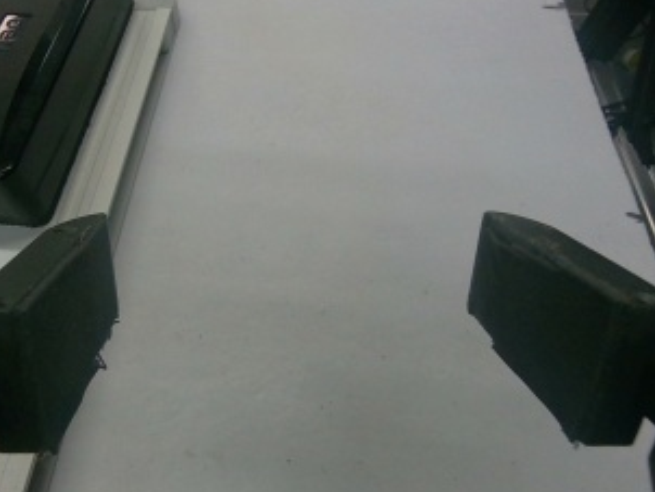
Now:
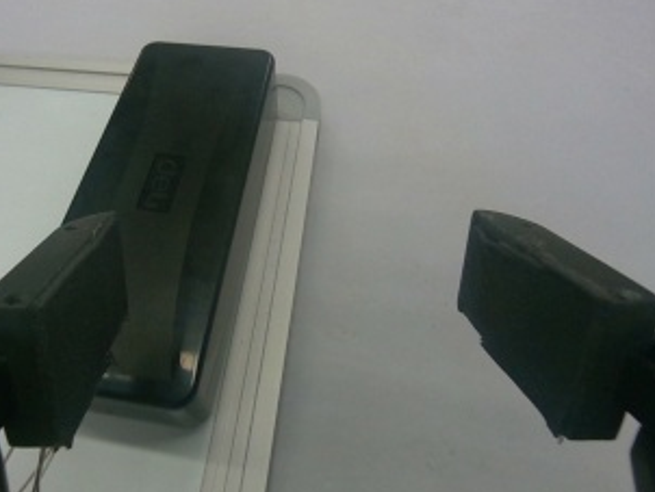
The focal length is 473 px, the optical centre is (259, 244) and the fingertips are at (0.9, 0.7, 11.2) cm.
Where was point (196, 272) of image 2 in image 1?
[26, 90]
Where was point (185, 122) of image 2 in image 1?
out of view
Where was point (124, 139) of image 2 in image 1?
out of view
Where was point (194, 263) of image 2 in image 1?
[25, 85]
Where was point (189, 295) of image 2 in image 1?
[18, 105]
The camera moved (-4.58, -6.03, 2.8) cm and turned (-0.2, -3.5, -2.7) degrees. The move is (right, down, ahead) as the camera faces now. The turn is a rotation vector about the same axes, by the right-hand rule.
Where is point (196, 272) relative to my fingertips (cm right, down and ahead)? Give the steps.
Match in image 1: (26, 90)
Lens distortion: small
With the camera's turn undone = (26, 90) rotated by (0.2, 3.5, 2.7) degrees = (68, 82)
Disparity in y = 82 − 272 = -190 px
Pixels from centre = 82 − 244 = -162 px
Depth = (focal length × move down − pixels from centre × move ahead) ÷ disparity = (473 × (-6.03) − (-162) × 2.8) ÷ (-190) = (-2852.19 − (-453.6)) ÷ (-190) = -2398.59 ÷ (-190) = 12.6 cm
Right of the camera = (x − centre x) × depth ÷ focal length = (196 − 259) × 12.6 ÷ 473 = -1.7 cm
Down from the camera = (y − centre y) × depth ÷ focal length = (272 − 244) × 12.6 ÷ 473 = 0.7 cm
Offset = (right, down, depth) − fingertips = (-1.7, 0.7, 12.6) − (0.9, 0.7, 11.2) = (-2.6, 0.0, 1.4) cm
Would closing now pinch that exact spot? maybe
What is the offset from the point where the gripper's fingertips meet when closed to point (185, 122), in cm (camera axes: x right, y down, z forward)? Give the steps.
Match in image 1: out of view, so can't triangulate
Depth ≈ 15.3 cm
Right of the camera = (x − centre x) × depth ÷ focal length = (185 − 259) × 15.3 ÷ 473 = -2.4 cm
Down from the camera = (y − centre y) × depth ÷ focal length = (122 − 244) × 15.3 ÷ 473 = -3.9 cm
Offset = (right, down, depth) − fingertips = (-2.4, -3.9, 15.3) − (0.9, 0.7, 11.2) = (-3.3, -4.6, 4.1) cm
Would closing now pinch that exact spot? no
